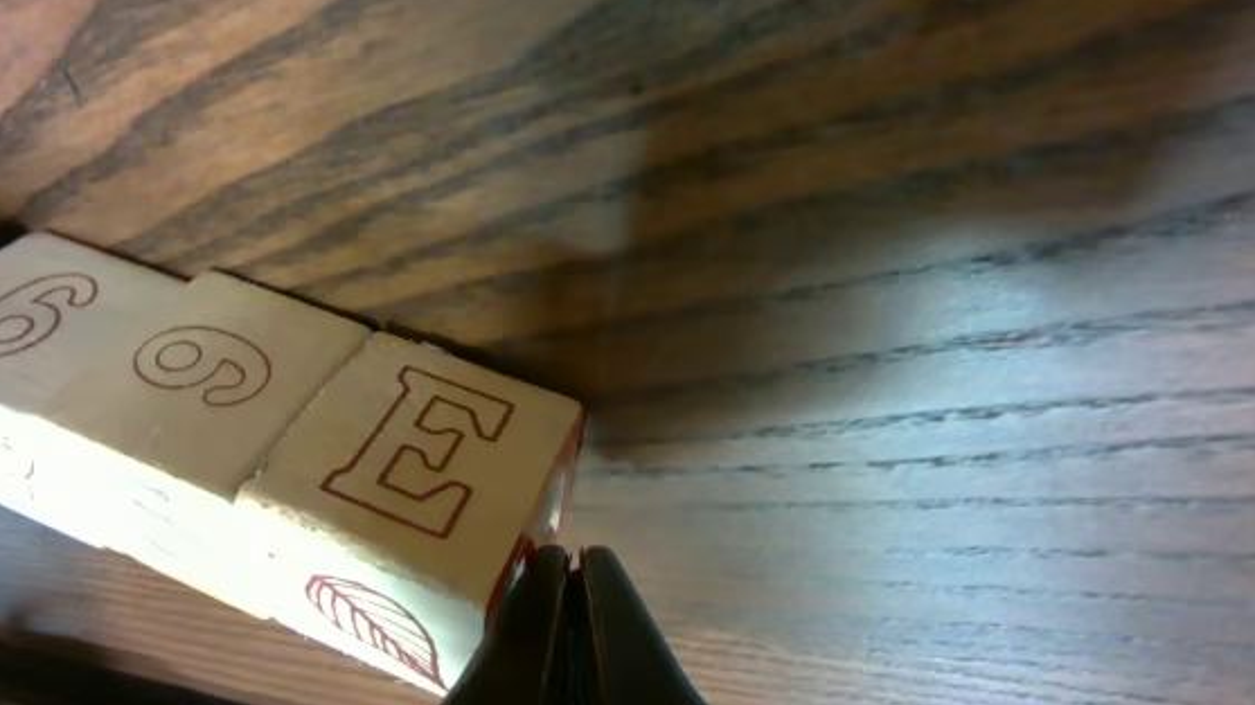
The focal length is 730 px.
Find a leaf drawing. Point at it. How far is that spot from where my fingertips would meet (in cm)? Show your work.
Where the fingertips would meet: at (566, 584), depth ≈ 9.5 cm
Leaf drawing: at (361, 611), depth ≈ 8.4 cm
Ahead = object depth - fingertip depth = 8.4 - 9.5 = -1.1 cm
Right of the fingertips ≈ -2.4 cm
Down from the fingertips ≈ -0.1 cm
Distance = sqrt(ahead^2 + right^2 + down^2) = sqrt((-1.1)^2 + (-2.4)^2 + (-0.1)^2) = 2.6 cm
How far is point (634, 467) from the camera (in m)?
0.105
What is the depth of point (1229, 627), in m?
0.087
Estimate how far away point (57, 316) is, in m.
0.099
